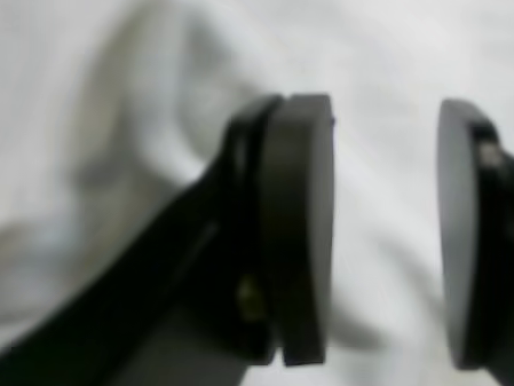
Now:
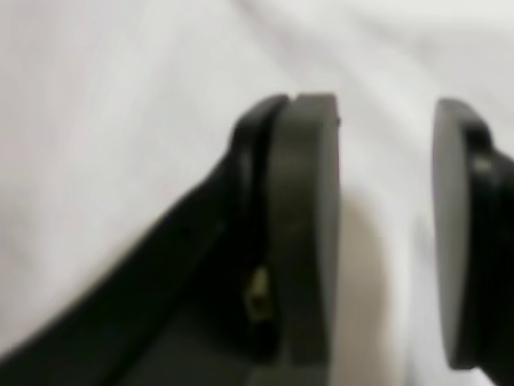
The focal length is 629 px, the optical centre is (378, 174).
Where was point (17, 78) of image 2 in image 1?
out of view
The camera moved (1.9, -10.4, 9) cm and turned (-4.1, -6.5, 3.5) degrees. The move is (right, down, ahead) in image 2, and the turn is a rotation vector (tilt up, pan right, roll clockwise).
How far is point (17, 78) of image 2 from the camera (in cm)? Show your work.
In image 1: out of view, so can't triangulate
Depth: about 14.5 cm
